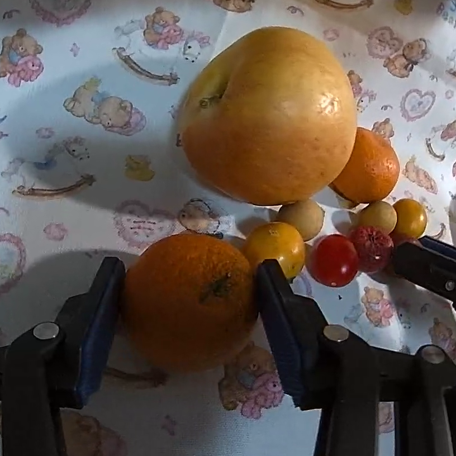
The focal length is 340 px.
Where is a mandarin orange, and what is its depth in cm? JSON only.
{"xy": [190, 302], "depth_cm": 9.6}
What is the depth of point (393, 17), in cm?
17.0
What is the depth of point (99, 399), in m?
0.101
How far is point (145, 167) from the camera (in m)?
0.181
